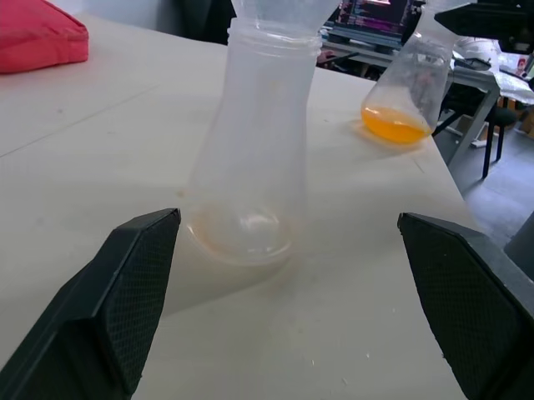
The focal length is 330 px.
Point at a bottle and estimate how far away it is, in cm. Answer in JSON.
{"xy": [401, 107], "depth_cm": 41.2}
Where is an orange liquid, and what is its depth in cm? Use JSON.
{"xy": [392, 125], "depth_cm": 41.7}
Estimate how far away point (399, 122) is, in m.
0.414
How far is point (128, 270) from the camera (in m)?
0.065
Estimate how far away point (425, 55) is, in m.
0.373
